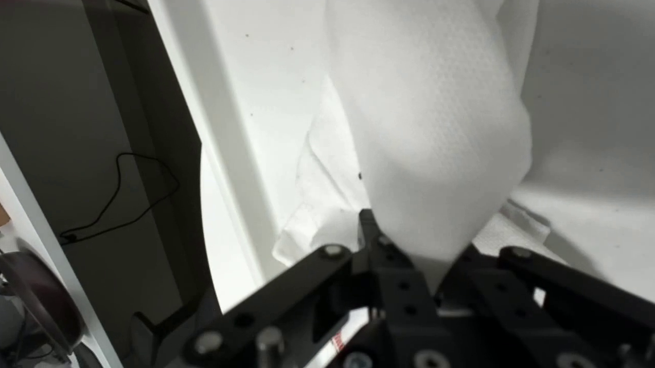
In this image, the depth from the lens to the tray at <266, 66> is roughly 21.9 cm.
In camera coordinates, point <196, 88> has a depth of 23.2 cm.
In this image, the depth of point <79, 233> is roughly 156.1 cm.
